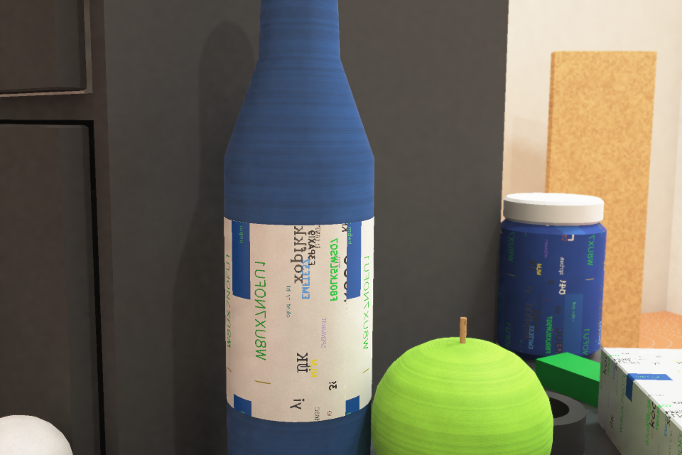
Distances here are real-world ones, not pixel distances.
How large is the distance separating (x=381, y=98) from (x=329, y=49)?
0.370 ft

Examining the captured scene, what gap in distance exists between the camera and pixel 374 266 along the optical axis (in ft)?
1.338

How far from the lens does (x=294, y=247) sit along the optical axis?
27.8cm

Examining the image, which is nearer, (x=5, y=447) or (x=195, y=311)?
(x=5, y=447)

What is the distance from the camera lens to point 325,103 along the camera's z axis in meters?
0.281

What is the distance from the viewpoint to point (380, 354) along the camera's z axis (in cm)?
41.9

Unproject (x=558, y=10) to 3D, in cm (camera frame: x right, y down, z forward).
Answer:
(97.7, -97.4, 340.9)

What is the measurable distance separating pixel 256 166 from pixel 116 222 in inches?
2.36

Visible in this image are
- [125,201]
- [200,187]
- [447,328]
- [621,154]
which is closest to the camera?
[125,201]

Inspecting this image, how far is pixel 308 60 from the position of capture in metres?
0.283

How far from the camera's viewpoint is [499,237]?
1.639ft

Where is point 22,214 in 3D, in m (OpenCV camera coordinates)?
(-0.132, -0.005, 0.314)

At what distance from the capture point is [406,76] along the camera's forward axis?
1.350ft

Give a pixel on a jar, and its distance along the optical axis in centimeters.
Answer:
(551, 275), 47.7 centimeters

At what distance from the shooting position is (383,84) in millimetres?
398

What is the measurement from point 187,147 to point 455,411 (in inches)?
5.84

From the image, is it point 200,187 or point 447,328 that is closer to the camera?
point 200,187

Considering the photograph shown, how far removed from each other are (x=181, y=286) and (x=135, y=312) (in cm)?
2.3
